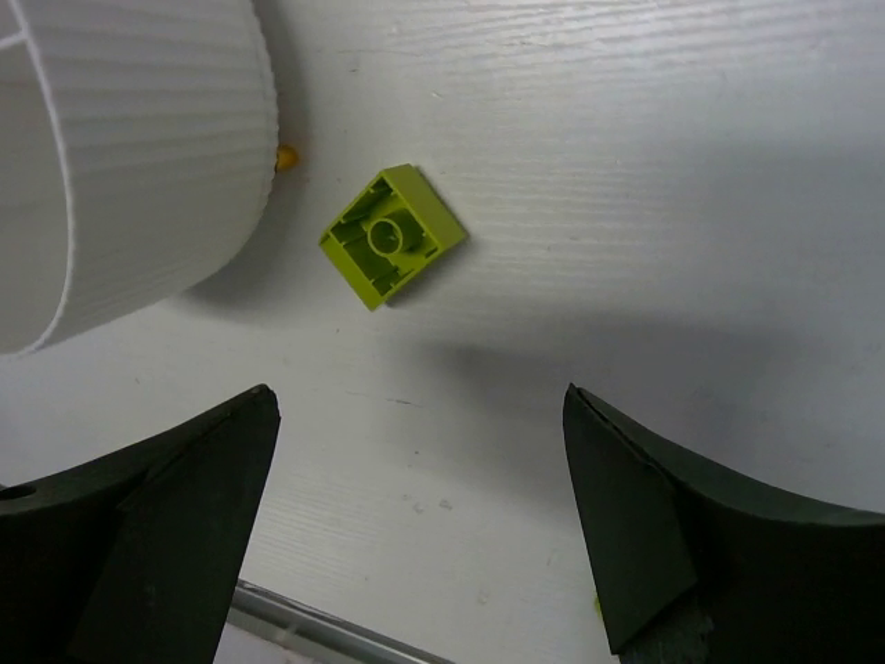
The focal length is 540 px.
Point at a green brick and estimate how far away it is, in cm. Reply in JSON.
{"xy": [397, 227], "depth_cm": 17.4}
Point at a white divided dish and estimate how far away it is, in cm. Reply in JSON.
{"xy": [140, 104], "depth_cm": 12.9}
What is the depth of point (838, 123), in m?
0.136
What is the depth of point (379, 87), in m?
0.181
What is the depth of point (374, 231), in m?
0.179
